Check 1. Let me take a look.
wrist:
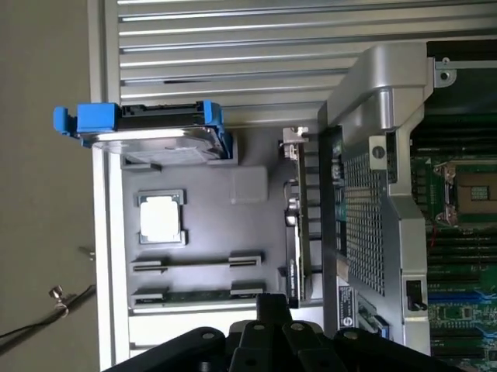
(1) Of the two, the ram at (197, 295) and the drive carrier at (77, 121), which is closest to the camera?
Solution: The drive carrier is closer to the camera.
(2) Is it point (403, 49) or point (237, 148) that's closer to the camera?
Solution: Going with point (403, 49).
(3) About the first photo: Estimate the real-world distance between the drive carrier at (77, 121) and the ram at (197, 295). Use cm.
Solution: The distance is about 23.3 cm.
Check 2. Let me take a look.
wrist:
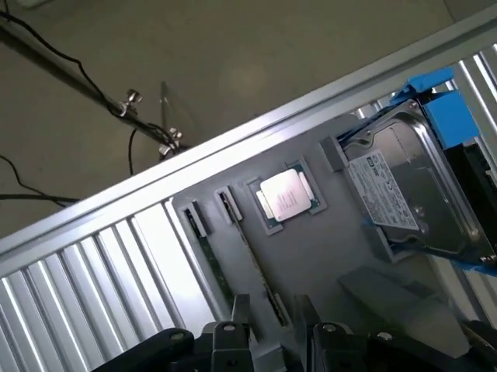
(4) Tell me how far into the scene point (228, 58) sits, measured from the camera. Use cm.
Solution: Roughly 116.8 cm from the viewpoint.
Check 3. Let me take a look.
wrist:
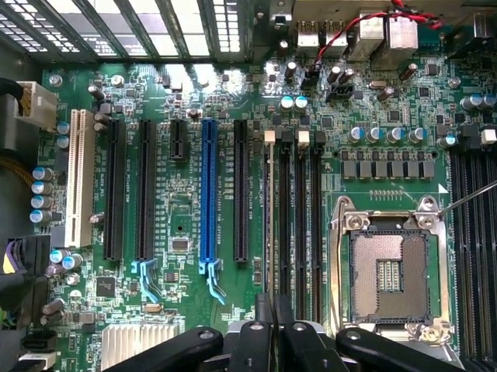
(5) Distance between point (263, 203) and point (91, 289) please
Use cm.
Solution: Roughly 12.4 cm in a straight line.
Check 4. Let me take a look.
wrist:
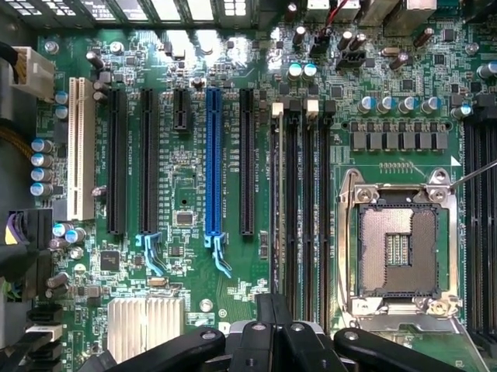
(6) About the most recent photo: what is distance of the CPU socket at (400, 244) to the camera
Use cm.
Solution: It's about 19.3 cm away.
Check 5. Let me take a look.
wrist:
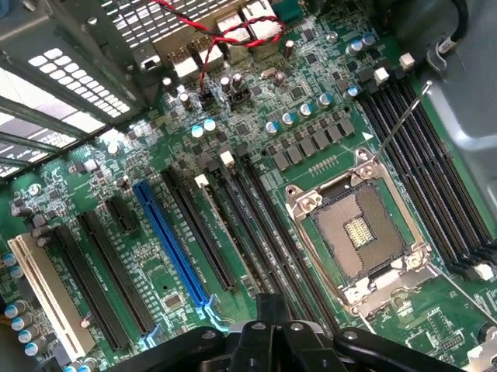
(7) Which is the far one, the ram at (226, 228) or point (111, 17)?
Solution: The ram at (226, 228).
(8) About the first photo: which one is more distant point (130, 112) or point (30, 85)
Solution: The more distant is point (30, 85).
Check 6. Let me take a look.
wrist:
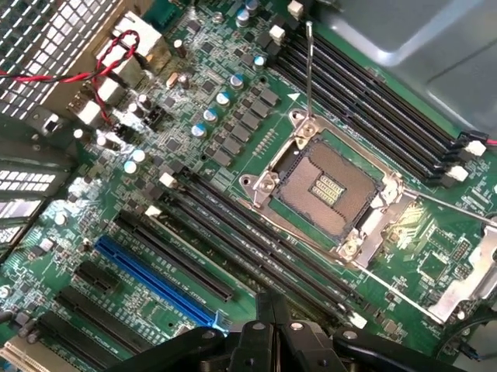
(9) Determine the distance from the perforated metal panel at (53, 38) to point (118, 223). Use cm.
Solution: roughly 10.5 cm
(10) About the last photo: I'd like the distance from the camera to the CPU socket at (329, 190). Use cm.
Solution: 20.8 cm, roughly.
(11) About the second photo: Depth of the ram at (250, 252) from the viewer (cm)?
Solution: Close to 29.8 cm.
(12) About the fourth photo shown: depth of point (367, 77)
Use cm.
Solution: I'd say 19.6 cm.
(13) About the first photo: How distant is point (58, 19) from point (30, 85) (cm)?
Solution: 29.1 cm
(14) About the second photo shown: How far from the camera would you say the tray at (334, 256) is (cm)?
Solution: Around 30.1 cm.
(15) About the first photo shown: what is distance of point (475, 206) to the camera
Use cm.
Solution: It's about 34.6 cm away.
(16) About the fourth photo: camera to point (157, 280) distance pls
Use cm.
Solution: Close to 19.2 cm.
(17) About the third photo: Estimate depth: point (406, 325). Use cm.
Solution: The camera is 19.2 cm from point (406, 325).
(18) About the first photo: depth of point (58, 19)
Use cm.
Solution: Roughly 122.6 cm.
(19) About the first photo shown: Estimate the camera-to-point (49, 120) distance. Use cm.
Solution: About 121.4 cm.
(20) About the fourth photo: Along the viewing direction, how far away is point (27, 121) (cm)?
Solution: It's about 19.0 cm away.
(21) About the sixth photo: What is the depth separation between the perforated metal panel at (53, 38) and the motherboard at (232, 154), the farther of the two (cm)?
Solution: The motherboard at (232, 154) is 5.9 cm farther back.
